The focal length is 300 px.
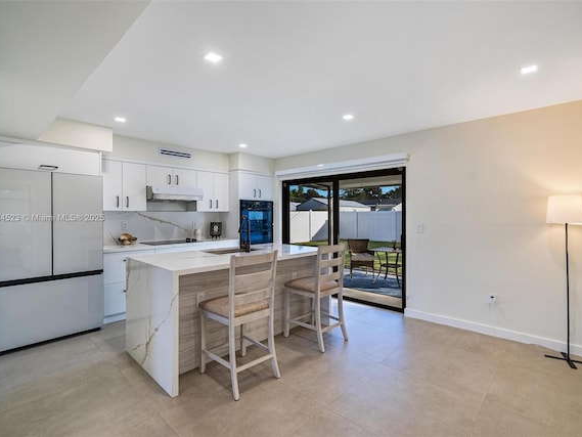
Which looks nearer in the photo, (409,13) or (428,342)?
(409,13)

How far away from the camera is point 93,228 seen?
3.58m

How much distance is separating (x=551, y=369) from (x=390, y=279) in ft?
8.83

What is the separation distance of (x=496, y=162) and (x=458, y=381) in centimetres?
232

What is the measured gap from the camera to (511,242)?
125 inches

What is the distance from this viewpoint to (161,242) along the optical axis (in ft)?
15.8

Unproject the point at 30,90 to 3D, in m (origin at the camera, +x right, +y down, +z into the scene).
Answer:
(-1.87, -0.92, 2.24)

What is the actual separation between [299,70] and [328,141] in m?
2.25

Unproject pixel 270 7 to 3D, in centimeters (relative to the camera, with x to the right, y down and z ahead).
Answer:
(-11, -113, 162)

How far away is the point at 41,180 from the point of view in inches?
127

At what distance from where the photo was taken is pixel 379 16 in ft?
5.53

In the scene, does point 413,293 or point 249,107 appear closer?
point 249,107

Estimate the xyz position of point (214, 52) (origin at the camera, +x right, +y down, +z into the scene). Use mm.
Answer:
(-519, -1130, 2083)

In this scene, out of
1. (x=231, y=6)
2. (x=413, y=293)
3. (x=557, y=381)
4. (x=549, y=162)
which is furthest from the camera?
(x=413, y=293)

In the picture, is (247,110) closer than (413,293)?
Yes

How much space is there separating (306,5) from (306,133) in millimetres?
2486

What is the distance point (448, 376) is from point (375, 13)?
2.71m

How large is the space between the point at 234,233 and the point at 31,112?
3.24 metres

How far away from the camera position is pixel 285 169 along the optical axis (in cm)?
562

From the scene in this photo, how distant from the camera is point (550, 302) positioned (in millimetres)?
2973

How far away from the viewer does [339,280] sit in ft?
10.6

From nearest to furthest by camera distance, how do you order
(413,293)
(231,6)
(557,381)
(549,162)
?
1. (231,6)
2. (557,381)
3. (549,162)
4. (413,293)

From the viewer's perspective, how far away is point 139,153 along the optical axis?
14.5 feet
